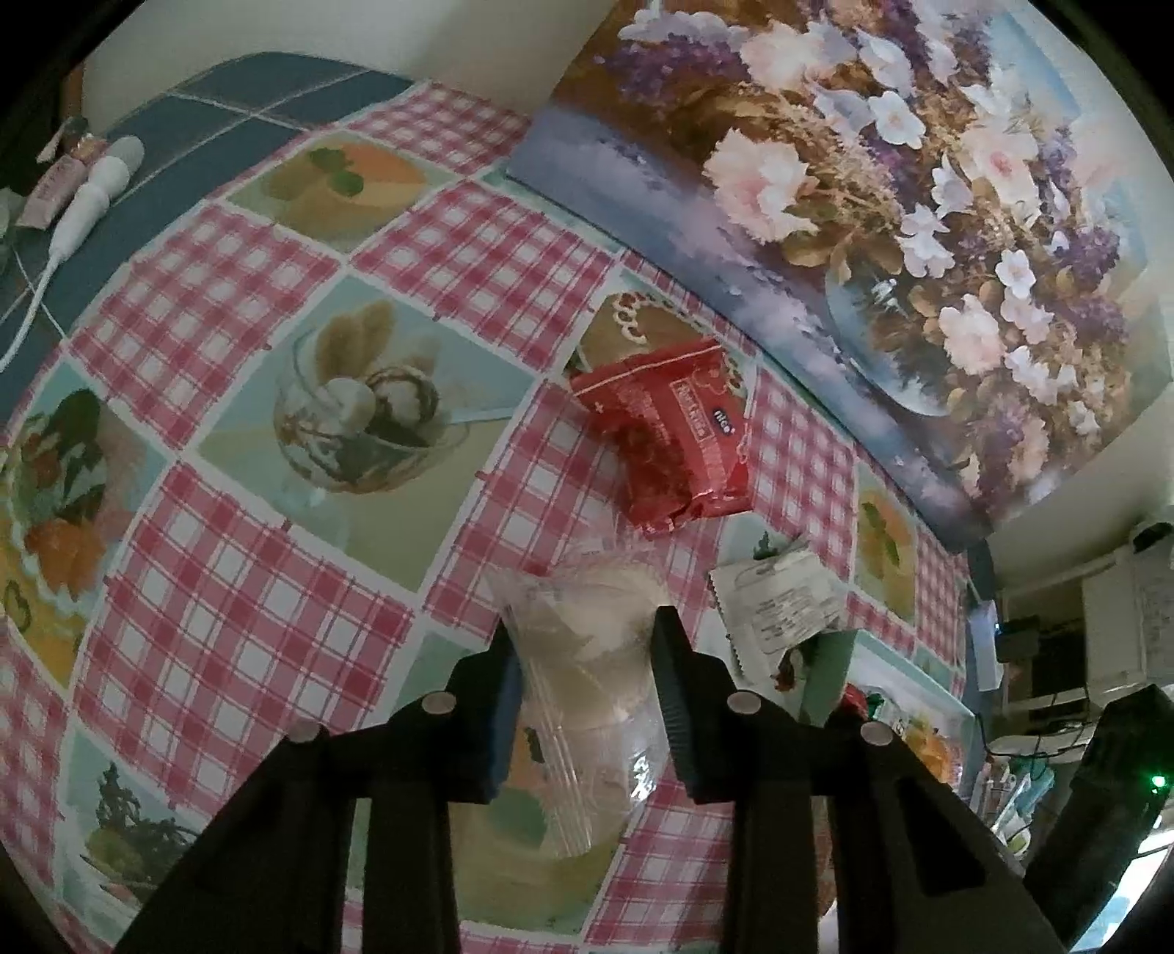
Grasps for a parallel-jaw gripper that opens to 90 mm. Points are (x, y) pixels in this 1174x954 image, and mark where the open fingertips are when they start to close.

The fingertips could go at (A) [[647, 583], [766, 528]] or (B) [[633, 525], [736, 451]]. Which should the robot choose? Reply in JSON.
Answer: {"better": "B", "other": "misses"}

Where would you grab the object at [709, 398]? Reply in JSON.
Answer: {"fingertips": [[592, 364], [688, 531]]}

